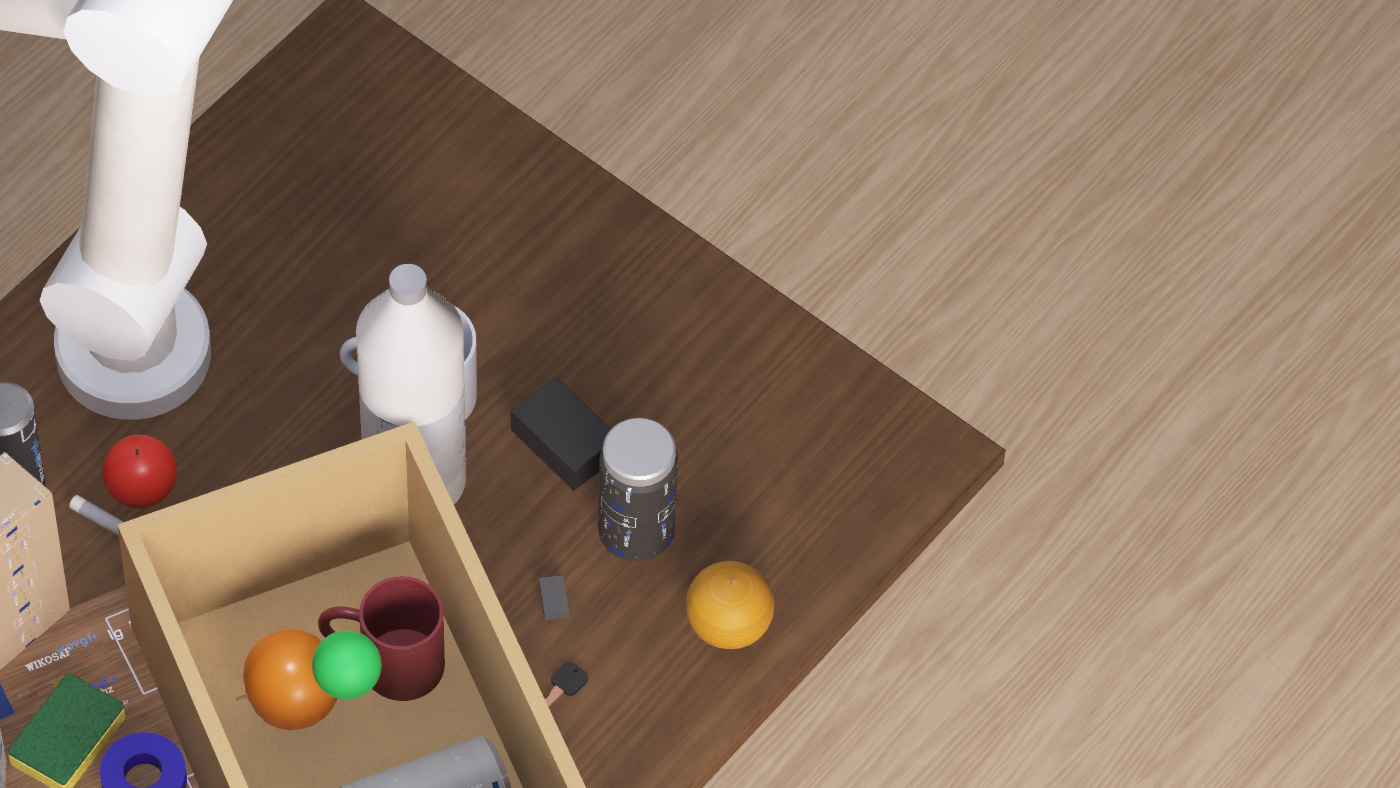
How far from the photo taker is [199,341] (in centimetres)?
444.6

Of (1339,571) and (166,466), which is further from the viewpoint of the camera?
(1339,571)

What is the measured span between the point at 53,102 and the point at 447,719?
1.435 meters

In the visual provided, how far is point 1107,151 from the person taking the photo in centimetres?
551.8

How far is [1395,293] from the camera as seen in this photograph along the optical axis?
5433 mm

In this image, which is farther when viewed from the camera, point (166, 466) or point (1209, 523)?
point (1209, 523)

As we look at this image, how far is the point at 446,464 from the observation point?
170.79 inches

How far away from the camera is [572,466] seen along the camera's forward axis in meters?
4.391

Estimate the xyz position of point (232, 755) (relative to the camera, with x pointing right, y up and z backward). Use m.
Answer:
(-0.371, -0.287, -4.082)

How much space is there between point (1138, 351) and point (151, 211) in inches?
58.75

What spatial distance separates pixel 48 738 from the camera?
424.9 centimetres

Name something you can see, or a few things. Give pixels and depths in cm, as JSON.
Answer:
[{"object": "block", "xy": [553, 597], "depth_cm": 435.0}, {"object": "key", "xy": [566, 681], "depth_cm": 431.6}]

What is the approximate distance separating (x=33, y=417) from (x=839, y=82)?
58.58 inches

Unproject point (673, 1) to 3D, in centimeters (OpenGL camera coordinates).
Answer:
(-2.9, 42.8, -560.6)

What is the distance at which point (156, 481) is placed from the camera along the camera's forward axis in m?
4.357

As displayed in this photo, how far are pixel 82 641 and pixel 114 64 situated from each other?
57.9cm

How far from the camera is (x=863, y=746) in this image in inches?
201.96

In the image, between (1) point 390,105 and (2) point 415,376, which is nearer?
(2) point 415,376
